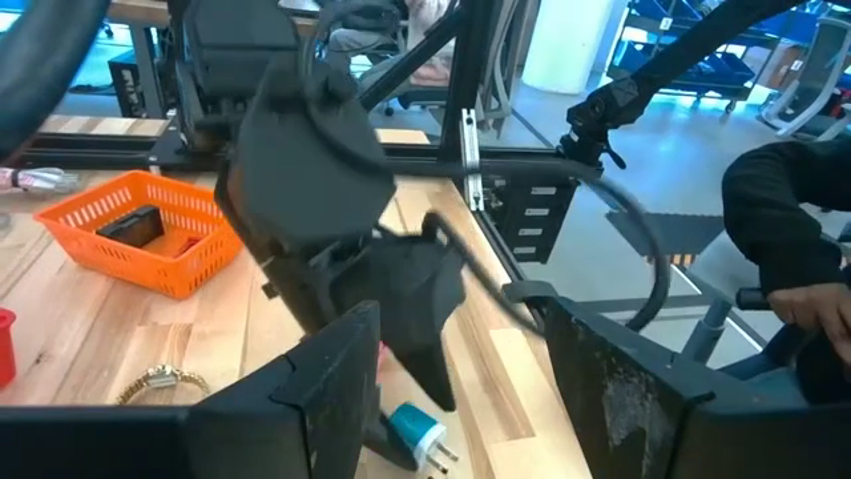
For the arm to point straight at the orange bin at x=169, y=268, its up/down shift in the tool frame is 8.9 cm down.
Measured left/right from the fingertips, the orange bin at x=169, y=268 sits 23.1 cm left.
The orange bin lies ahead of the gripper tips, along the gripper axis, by 23.8 cm.
